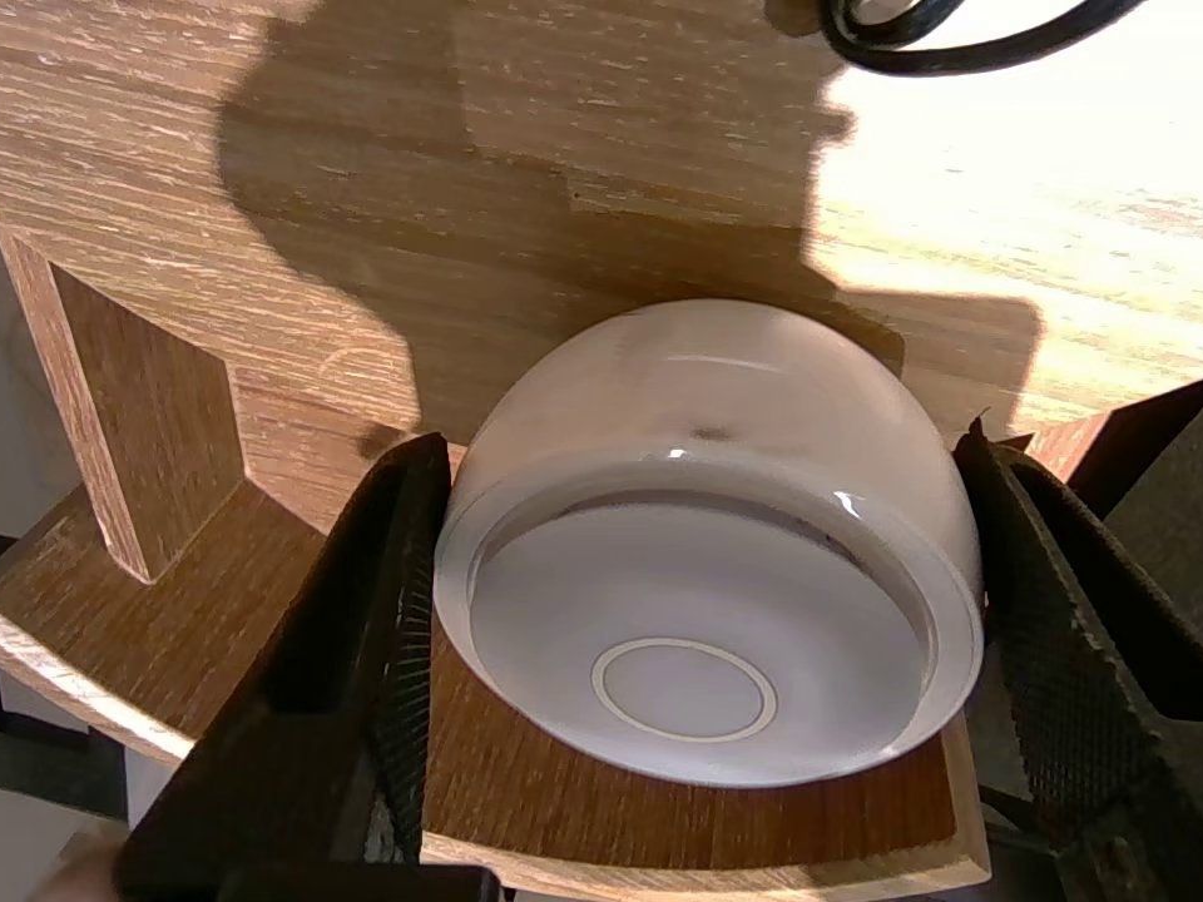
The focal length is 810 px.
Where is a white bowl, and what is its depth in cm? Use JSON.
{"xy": [633, 459], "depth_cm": 8.6}
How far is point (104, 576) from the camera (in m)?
0.275
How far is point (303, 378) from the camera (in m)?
0.165
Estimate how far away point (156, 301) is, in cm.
15.6
